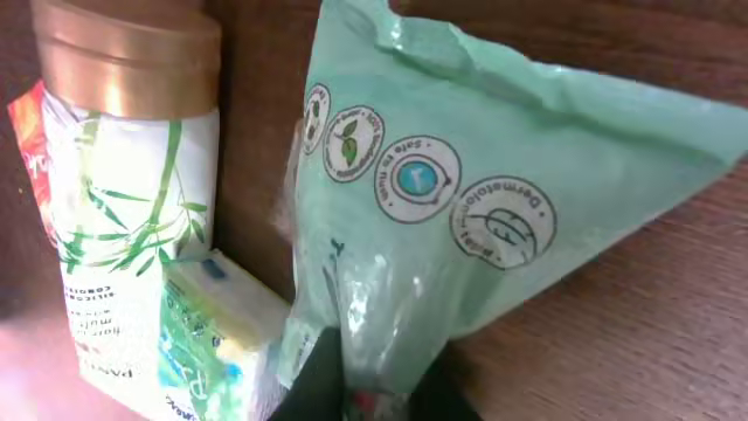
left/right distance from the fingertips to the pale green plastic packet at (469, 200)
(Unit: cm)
Right: 1.9 cm
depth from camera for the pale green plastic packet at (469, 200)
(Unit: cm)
Approximately 7.3 cm
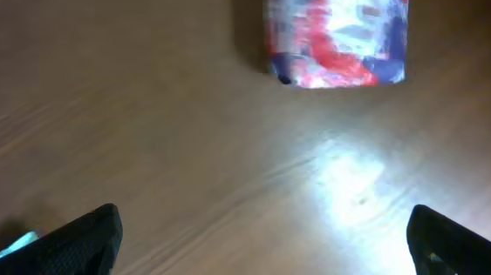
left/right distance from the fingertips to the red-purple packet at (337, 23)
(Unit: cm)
Right: 6.3 cm
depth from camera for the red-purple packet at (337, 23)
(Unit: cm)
Approximately 23.6 cm
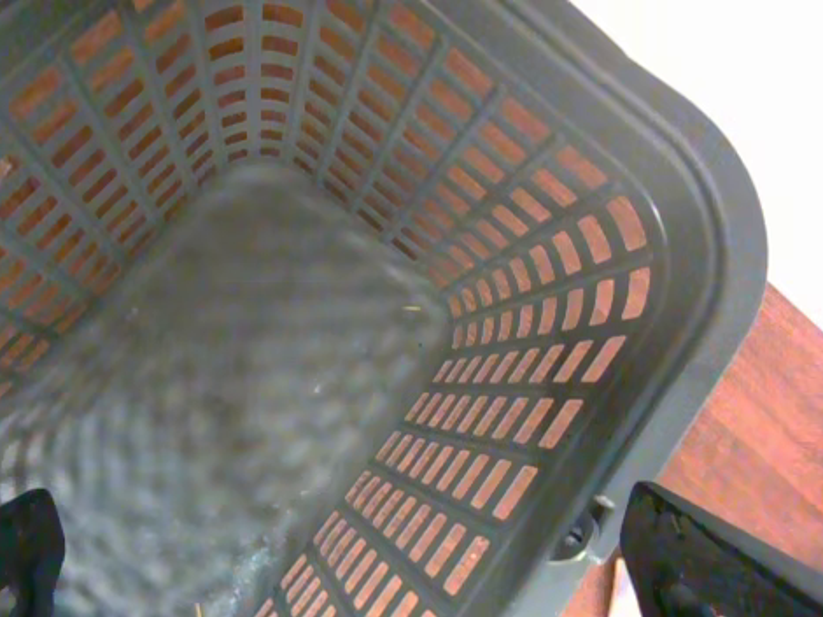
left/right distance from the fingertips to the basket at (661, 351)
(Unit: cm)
Right: 12.6 cm
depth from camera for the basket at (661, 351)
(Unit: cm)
Approximately 22.7 cm
